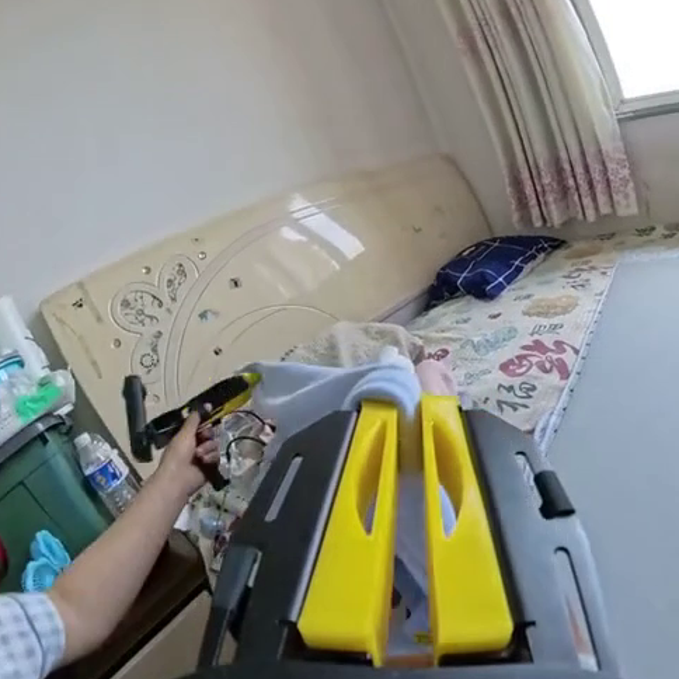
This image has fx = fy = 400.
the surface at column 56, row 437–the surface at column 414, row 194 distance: 2.1 m
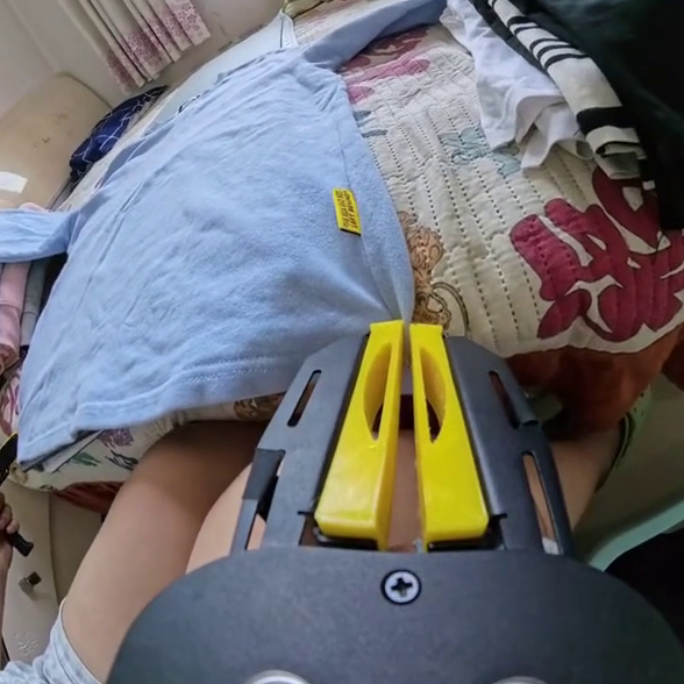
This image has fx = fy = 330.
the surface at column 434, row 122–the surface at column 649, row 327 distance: 0.3 m
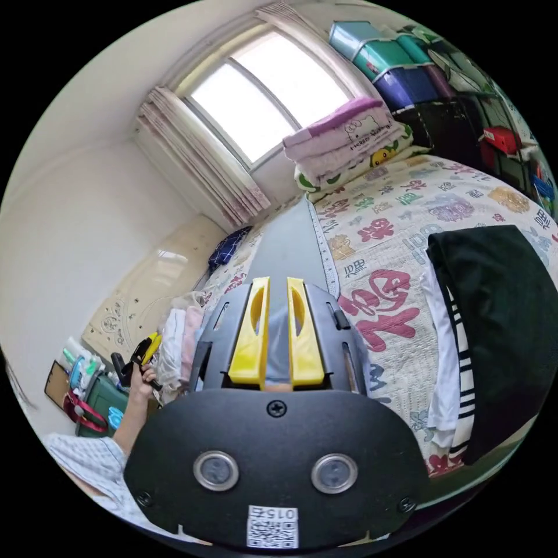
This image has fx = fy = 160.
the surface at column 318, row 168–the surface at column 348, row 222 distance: 0.7 m
